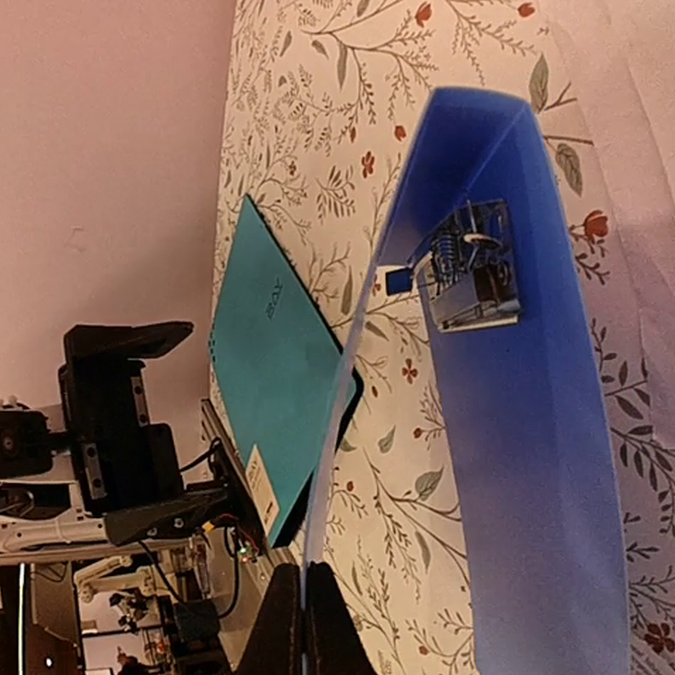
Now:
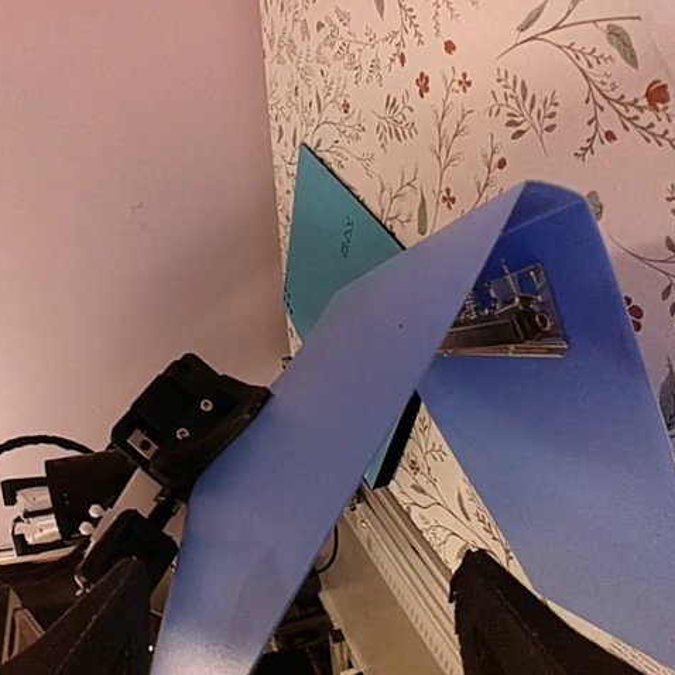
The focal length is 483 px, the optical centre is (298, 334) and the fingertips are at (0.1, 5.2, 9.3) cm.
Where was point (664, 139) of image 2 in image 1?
[593, 272]
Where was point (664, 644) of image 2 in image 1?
out of view
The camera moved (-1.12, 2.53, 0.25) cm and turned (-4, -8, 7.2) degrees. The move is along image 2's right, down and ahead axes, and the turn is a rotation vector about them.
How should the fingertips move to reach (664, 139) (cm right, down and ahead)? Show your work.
Match in image 1: (593, 272)
Lens distortion: too large to triangulate
Depth by eye ~ 13.6 cm
Right of the camera ~ 13.9 cm
Down from the camera ~ -7.4 cm
Offset = (right, down, depth) - fingertips = (13.9, -7.4, 13.6) - (0.1, 5.2, 9.3) = (13.8, -12.6, 4.3) cm
Between the fingers? no
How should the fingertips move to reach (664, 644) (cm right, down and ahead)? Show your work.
Match in image 1: out of view, so can't triangulate
Depth by eye ~ 15.4 cm
Right of the camera ~ 18.0 cm
Down from the camera ~ 15.2 cm
Offset = (right, down, depth) - fingertips = (18.0, 15.2, 15.4) - (0.1, 5.2, 9.3) = (17.9, 10.0, 6.1) cm
Between the fingers? no
